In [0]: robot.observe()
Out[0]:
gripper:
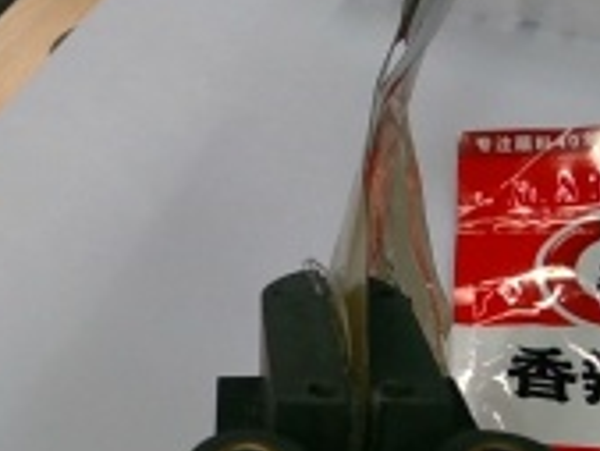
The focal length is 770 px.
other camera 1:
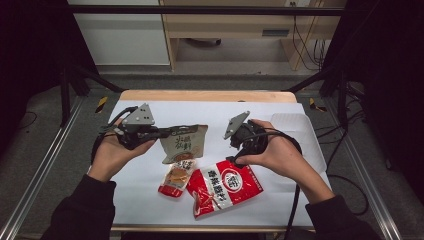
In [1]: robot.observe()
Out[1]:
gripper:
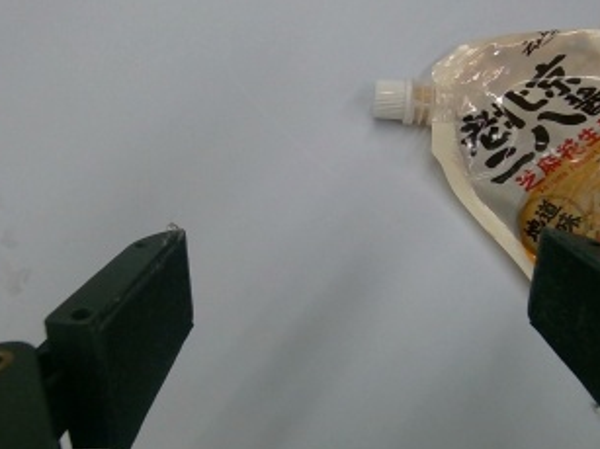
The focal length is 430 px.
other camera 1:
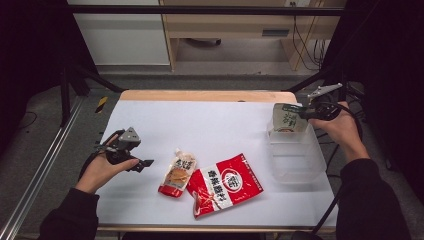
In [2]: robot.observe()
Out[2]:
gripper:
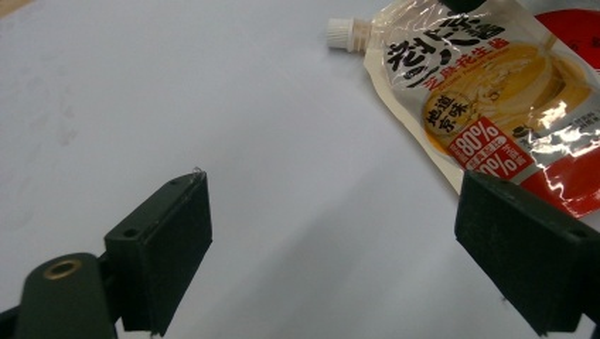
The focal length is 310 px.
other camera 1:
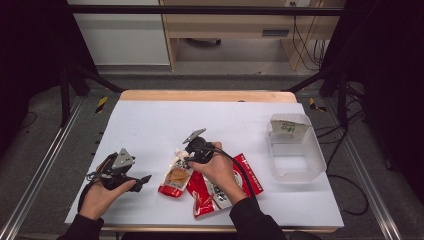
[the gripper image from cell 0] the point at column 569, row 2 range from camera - 17 in.
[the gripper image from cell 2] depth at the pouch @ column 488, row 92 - 6 in.
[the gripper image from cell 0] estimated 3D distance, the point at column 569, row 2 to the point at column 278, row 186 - 7 in.
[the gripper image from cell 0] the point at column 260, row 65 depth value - 18 in.
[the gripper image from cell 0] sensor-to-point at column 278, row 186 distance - 16 in.
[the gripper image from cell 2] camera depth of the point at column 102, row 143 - 8 in.
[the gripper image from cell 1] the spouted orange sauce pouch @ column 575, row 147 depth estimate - 6 in.
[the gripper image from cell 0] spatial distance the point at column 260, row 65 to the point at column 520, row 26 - 6 in.
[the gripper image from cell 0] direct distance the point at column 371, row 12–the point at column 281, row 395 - 17 in.
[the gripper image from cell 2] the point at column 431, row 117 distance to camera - 6 in.
